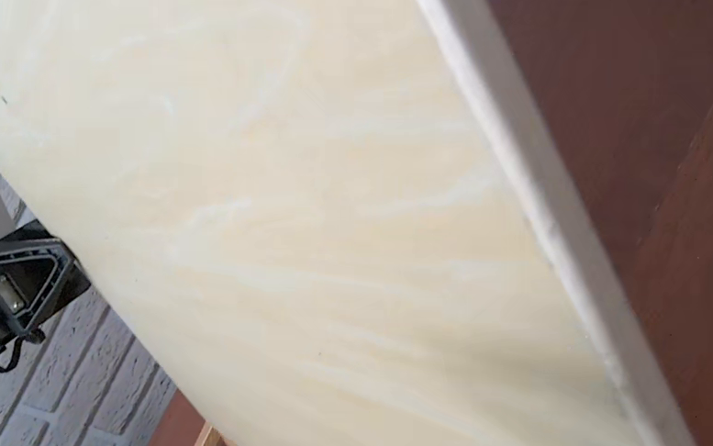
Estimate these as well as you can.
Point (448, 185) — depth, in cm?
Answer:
9.0cm or so.
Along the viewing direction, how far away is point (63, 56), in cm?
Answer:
Point (63, 56) sits about 18.2cm away.
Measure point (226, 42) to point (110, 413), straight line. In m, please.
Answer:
Approximately 0.812m.
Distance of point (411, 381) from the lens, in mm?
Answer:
Maybe 154mm.
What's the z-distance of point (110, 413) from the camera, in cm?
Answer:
81.3cm or so.
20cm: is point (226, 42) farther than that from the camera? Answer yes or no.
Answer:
No
